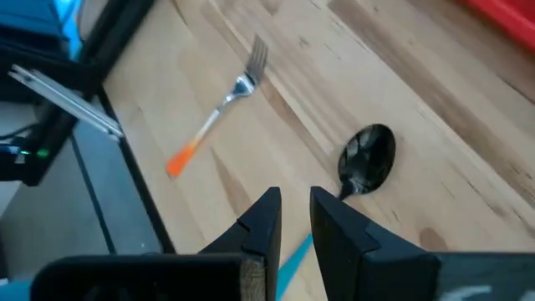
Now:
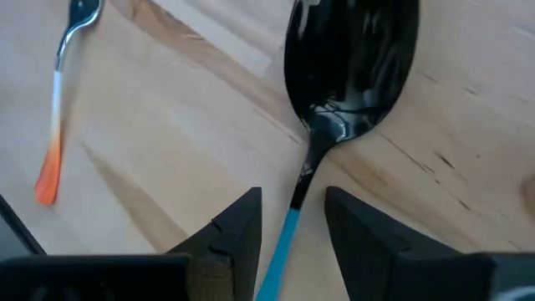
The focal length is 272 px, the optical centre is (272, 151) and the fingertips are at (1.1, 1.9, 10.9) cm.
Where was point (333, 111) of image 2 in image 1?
[355, 181]
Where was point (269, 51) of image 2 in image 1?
[334, 144]
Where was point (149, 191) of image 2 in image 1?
[244, 185]
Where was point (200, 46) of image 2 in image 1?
[300, 126]
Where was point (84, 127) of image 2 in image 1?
[217, 141]
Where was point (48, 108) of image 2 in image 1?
[200, 124]
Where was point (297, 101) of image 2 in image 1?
[340, 171]
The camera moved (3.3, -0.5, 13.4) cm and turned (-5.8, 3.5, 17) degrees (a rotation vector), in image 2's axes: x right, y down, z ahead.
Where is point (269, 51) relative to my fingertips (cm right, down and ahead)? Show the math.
Match in image 1: (334, 144)
Lens distortion: small
With the camera's turn undone = (334, 144) rotated by (5.8, -3.5, -17) degrees = (309, 101)
Parallax in y = 101 - 51 = 50 px
Pixels from centre = 101 - 151 = -50 px
Depth = (focal length * move down - pixels from centre * move ahead) / parallax = (272 * (-0.5) - (-50) * 13.4) / 50 = (-136 - (-670)) / 50 = 534 / 50 = 10.7 cm
Right of the camera = (x - centre x) * depth / focal length = (269 - 272) * 10.7 / 272 = -0.1 cm
Down from the camera = (y - centre y) * depth / focal length = (51 - 151) * 10.7 / 272 = -3.9 cm
From the fingertips = (right, down, depth) - fingertips = (-0.1, -3.9, 10.7) - (1.1, 1.9, 10.9) = (-1.2, -5.8, -0.2) cm
Is that point where the fingertips would close? no
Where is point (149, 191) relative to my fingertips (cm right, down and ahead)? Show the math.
Match in image 1: (244, 185)
Lens distortion: small
With the camera's turn undone = (244, 185) rotated by (5.8, -3.5, -17) degrees = (235, 167)
Parallax in x = 235 - 149 = 86 px
Pixels from centre = 235 - 272 = -37 px
Depth = (focal length * move right - pixels from centre * move ahead) / parallax = (272 * 3.3 - (-37) * 13.4) / 86 = (897.6 - (-495.8)) / 86 = 1393.4 / 86 = 16.2 cm
Right of the camera = (x - centre x) * depth / focal length = (149 - 272) * 16.2 / 272 = -7.3 cm
Down from the camera = (y - centre y) * depth / focal length = (191 - 151) * 16.2 / 272 = 2.4 cm
From the fingertips = (right, down, depth) - fingertips = (-7.3, 2.4, 16.2) - (1.1, 1.9, 10.9) = (-8.4, 0.5, 5.3) cm
Is that point where the fingertips would close? no
